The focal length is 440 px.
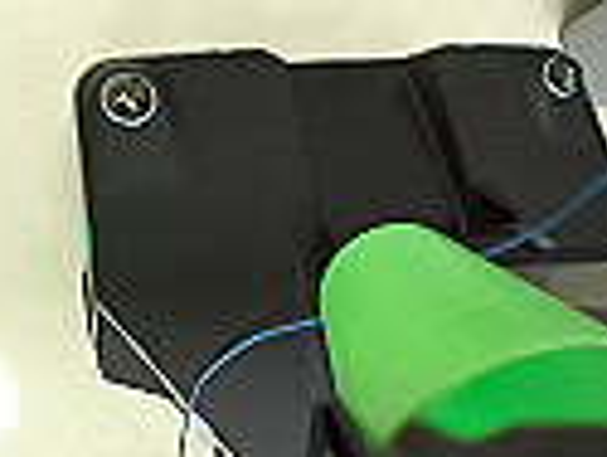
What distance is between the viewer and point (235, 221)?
16.66 inches

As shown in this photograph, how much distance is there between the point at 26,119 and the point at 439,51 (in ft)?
2.014

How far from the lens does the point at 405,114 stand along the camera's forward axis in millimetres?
565

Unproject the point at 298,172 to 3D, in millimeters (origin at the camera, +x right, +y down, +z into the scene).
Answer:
(-6, -57, 450)

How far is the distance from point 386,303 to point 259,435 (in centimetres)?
27.8

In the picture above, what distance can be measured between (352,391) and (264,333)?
0.253 m

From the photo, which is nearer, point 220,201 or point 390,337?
point 390,337

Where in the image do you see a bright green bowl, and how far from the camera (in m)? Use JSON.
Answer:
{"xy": [449, 323], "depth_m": 0.134}

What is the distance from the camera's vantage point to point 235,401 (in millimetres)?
380

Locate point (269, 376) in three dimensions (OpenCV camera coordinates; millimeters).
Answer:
(-31, 133, 392)

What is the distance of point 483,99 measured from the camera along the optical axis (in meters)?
0.559

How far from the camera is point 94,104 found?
0.411m

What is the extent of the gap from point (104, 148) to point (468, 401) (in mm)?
371

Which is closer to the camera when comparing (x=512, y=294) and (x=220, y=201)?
(x=512, y=294)

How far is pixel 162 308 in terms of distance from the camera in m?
0.387

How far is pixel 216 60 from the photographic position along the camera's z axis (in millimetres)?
458

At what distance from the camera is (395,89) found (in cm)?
57.2

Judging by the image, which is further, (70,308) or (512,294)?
(70,308)
